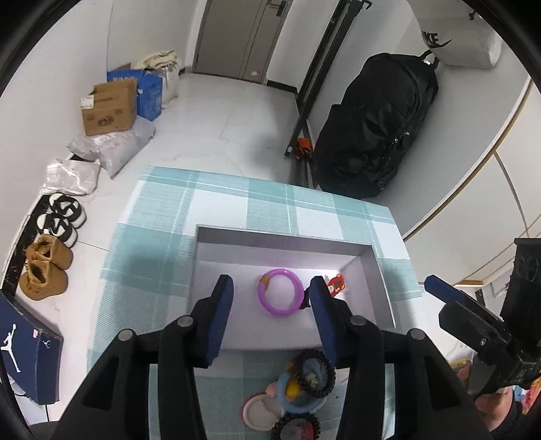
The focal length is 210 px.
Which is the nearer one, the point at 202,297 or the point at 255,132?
the point at 202,297

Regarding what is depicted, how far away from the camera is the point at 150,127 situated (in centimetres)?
87.7

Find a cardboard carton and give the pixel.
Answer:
(107,109)

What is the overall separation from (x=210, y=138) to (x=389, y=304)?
1150 millimetres

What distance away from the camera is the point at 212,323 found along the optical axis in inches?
2.98

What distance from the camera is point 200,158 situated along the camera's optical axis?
36.88 inches

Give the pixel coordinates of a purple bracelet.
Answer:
[280, 292]

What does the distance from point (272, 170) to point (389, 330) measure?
96.3 centimetres

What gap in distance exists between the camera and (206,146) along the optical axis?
1.003 meters

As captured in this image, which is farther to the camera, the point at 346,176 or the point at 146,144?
the point at 146,144

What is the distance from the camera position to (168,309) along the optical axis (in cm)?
17.1

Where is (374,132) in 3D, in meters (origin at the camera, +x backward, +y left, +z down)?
(-0.375, -0.227, -0.213)

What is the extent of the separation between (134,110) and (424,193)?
47.16 inches

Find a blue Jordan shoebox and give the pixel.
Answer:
(26,352)

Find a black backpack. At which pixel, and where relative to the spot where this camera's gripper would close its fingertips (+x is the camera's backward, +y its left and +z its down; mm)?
[375,125], offset (-232, -226, -260)

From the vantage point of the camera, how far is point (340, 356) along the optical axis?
6.2 centimetres

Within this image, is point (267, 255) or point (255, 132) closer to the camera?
point (267, 255)

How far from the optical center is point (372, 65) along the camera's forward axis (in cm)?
34.6

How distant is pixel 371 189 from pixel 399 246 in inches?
7.40

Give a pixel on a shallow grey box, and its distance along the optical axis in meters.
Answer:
(282, 237), 0.187 meters

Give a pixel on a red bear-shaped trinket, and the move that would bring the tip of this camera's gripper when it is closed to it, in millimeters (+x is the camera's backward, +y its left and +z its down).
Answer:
[337, 285], offset (-90, -76, 27)

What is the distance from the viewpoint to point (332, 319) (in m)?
0.078

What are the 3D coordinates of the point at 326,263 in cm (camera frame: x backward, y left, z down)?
(-23.3, -6.5, 3.8)
